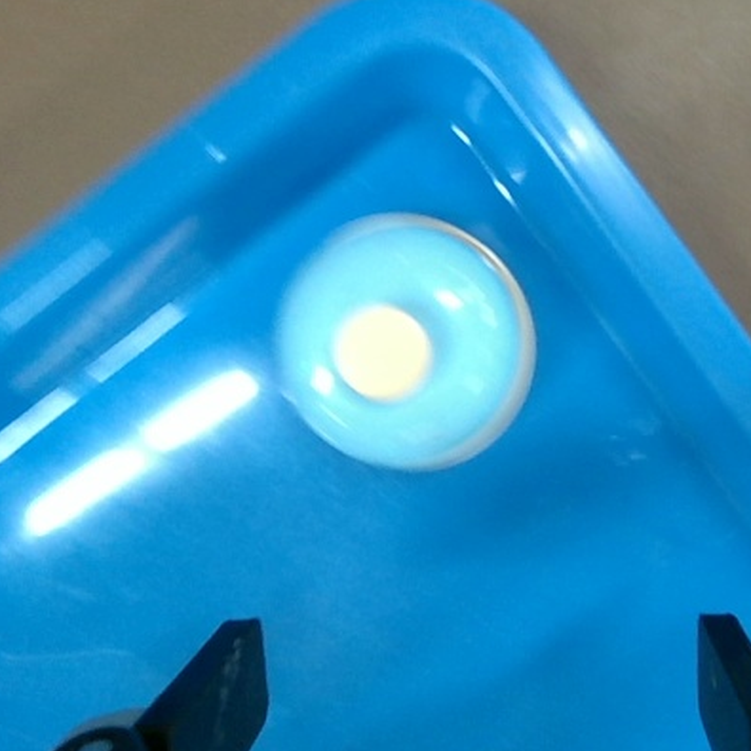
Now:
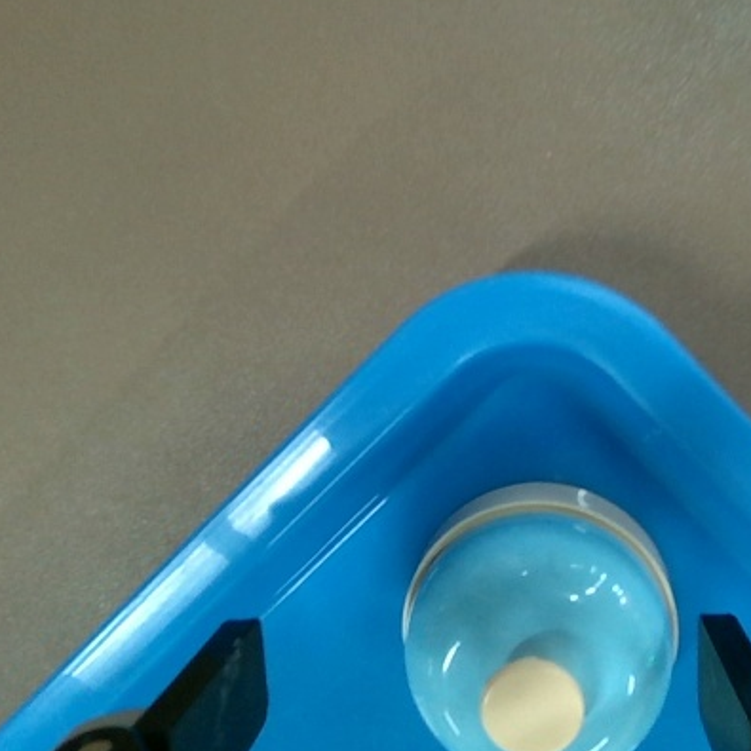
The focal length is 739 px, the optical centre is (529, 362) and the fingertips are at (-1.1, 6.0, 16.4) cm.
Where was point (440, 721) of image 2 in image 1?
[299, 376]
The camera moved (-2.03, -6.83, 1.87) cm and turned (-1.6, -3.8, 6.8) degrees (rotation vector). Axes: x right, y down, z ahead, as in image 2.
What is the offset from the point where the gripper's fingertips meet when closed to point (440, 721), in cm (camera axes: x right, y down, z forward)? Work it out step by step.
Same point in image 1: (299, 376)
Lens distortion: small
Without the rotation = (299, 376) rotated by (1.6, 3.8, -6.8) degrees = (354, 379)
Parallax in y = 379 - 721 = -342 px
Pixels from centre = 379 - 362 = 17 px
Depth = (focal length * move down - pixels from centre * move ahead) / parallax = (739 * (-6.83) - 17 * 1.87) / (-342) = (-5047.37 - 31.79) / (-342) = -5079.16 / (-342) = 14.9 cm
Right of the camera = (x - centre x) * depth / focal length = (440 - 529) * 14.9 / 739 = -1.8 cm
Down from the camera = (y - centre y) * depth / focal length = (721 - 362) * 14.9 / 739 = 7.2 cm
From the fingertips = (right, down, depth) - fingertips = (-1.8, 7.2, 14.9) - (-1.1, 6.0, 16.4) = (-0.7, 1.2, -1.5) cm
Would the fingertips close on that exact spot? maybe
